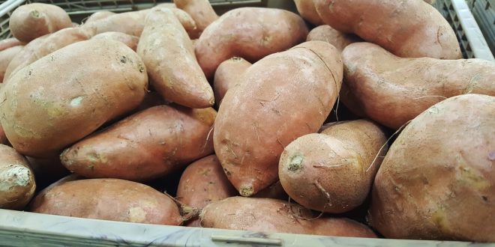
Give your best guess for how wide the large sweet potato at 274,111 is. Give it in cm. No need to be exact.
Somewhere near 8 cm.

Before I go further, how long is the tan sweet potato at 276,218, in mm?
It's about 153 mm long.

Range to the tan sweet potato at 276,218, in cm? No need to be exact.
It's 44 cm away.

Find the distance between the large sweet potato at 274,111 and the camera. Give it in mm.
That's 469 mm.

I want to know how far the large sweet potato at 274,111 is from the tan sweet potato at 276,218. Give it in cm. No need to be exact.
Around 10 cm, point to point.

